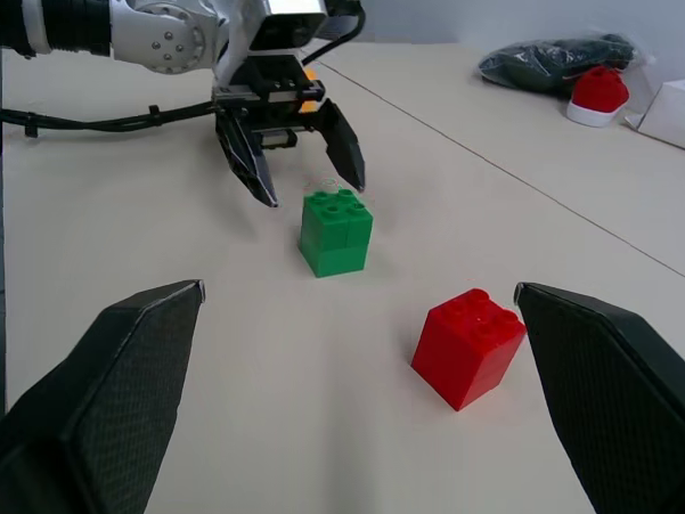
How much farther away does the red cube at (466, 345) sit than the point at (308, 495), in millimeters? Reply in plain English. 24 mm farther.
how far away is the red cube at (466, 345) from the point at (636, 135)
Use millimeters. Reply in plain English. Approximately 540 mm.
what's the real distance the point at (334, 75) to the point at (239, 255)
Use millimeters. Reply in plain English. The distance is about 421 mm.
